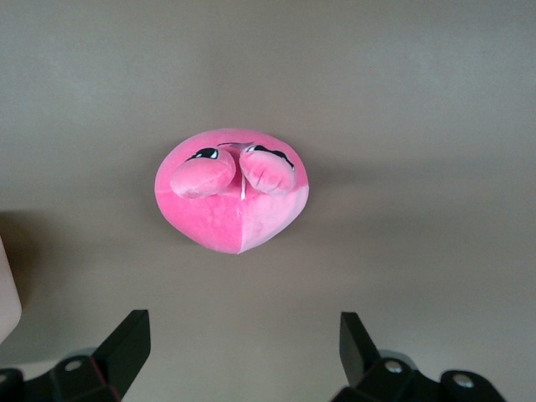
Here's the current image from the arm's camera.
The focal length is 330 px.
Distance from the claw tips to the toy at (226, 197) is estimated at 17.1 cm.
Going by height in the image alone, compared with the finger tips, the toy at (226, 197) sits higher.
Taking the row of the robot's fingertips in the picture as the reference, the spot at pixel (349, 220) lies above it.
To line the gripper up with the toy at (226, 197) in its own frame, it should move 3.0 cm left and 4.6 cm up.
